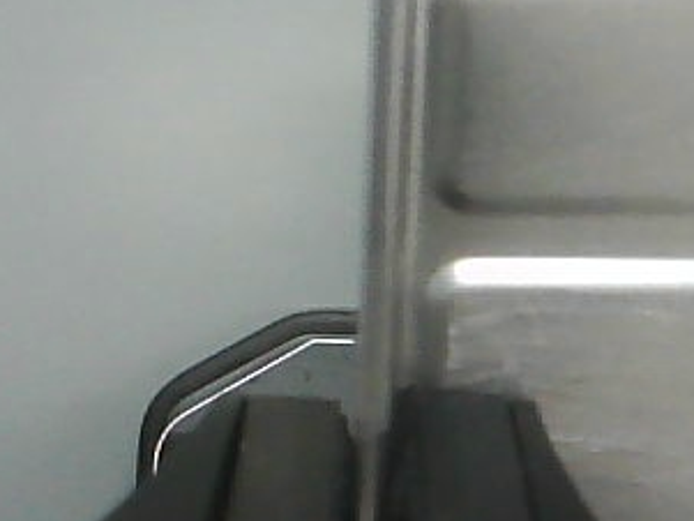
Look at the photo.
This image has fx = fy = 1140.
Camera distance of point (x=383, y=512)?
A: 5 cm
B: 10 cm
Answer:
B
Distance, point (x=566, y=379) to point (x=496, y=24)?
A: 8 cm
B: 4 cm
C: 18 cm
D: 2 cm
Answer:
B
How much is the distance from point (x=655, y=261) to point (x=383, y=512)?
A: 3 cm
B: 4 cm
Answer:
B
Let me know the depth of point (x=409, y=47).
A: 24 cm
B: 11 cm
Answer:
B
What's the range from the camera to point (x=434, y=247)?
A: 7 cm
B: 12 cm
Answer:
B
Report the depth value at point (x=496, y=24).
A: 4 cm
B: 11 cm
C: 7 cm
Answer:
B
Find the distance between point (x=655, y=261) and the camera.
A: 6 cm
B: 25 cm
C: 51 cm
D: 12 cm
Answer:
D
